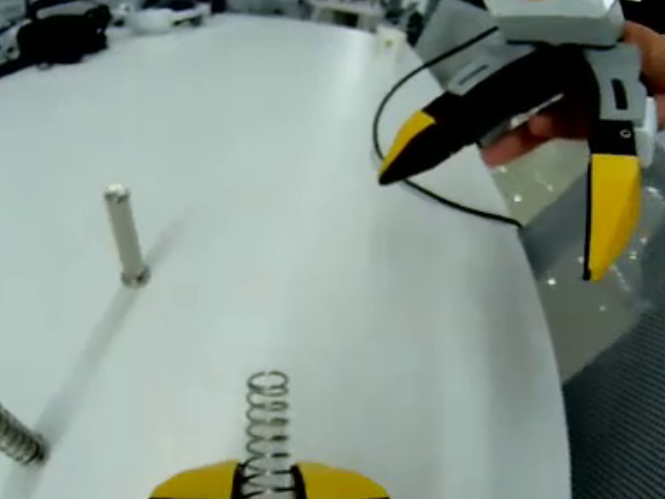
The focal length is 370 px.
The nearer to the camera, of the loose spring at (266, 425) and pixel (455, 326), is the loose spring at (266, 425).
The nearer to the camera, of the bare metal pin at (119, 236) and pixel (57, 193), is the bare metal pin at (119, 236).
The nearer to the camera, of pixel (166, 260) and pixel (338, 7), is pixel (166, 260).
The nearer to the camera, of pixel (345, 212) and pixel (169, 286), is pixel (169, 286).
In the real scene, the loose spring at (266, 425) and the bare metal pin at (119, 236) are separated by eleven centimetres, point to point.
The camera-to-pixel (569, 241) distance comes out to twenty-seven centimetres.
